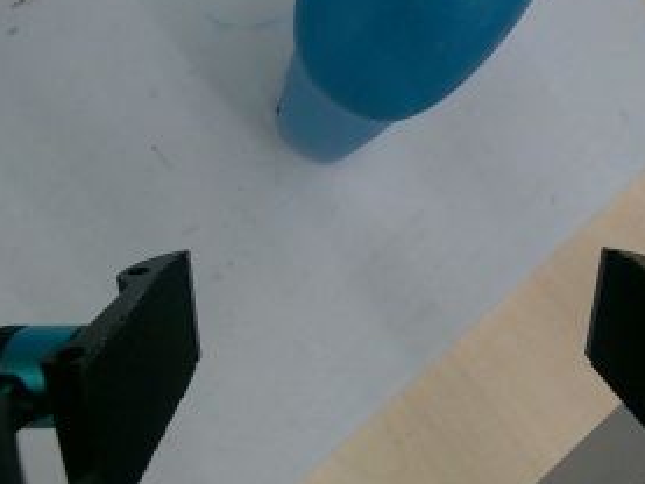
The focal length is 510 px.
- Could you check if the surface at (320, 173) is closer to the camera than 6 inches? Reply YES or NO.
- NO
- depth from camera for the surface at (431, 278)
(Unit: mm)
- Depth: 282 millimetres.
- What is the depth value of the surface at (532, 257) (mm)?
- Depth: 289 millimetres.
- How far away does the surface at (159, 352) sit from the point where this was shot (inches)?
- About 3 inches.
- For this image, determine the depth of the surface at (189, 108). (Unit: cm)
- 26 centimetres.
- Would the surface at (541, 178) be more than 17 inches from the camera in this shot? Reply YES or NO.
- NO
